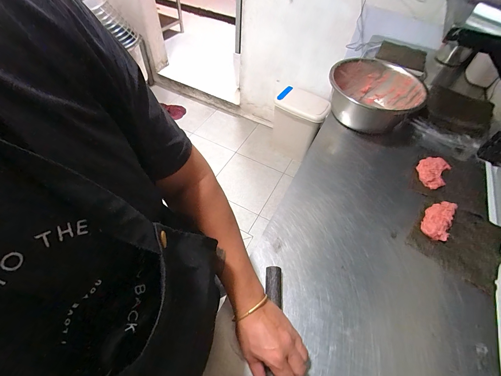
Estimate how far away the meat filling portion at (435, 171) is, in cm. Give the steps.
Opposite edges: (415, 168), (451, 168)
Physical size ≈ 10.0 cm
Size in pixels = 451 − 415 = 36 px
Focal length ≈ 240 px
Distance = focal length × physical size ÷ size in pixels = 240 × 10.0 ÷ 36 = 66.7 cm
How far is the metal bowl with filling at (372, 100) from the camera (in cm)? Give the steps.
Opposite edges: (331, 96), (427, 96)
Physical size ≈ 32.6 cm
Size in pixels = 427 − 331 = 96 px
Distance = focal length × physical size ÷ size in pixels = 240 × 32.6 ÷ 96 = 81.5 cm
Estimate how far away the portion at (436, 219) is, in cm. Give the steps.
Opposite edges: (444, 201), (433, 240)
Physical size ≈ 9.8 cm
Size in pixels = √((444 − 433)² + (240 − 201)²) = 41 px
Distance = focal length × physical size ÷ size in pixels = 240 × 9.8 ÷ 41 = 57.4 cm
